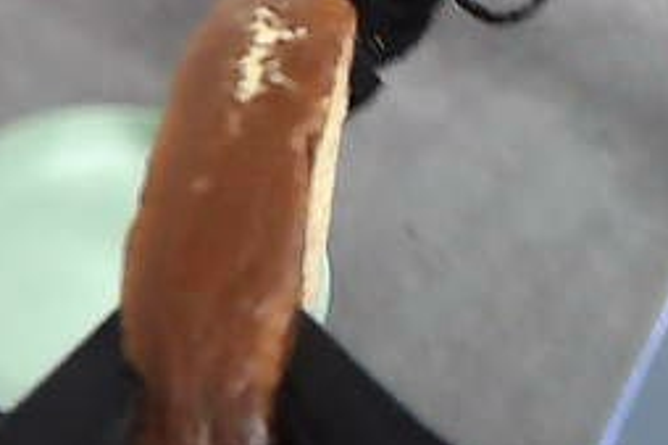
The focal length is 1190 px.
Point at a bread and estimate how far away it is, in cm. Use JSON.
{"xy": [235, 201], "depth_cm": 10.5}
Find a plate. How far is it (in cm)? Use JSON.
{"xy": [14, 233], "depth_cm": 58.9}
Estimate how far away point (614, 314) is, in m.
0.598
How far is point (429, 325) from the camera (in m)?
0.582
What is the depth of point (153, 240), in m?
0.107
